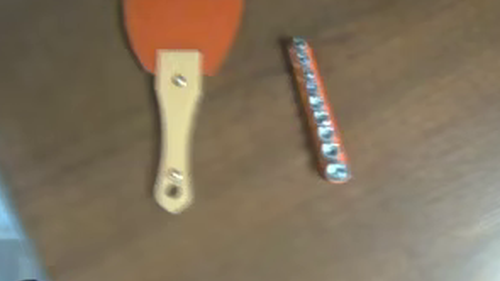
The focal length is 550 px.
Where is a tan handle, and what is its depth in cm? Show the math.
Position in the image: (178, 85)
Edges: (176, 212), (179, 51)
Apparent size = √((179 - 176)² + (212 - 51)²) = 161 px
Real size ≈ 12.8 cm
Distance from the camera = focal length × real size / apparent size = 550 × 12.8 / 161 = 43.7 cm
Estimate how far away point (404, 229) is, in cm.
43.8
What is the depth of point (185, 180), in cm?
43.0
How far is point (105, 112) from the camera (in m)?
0.452
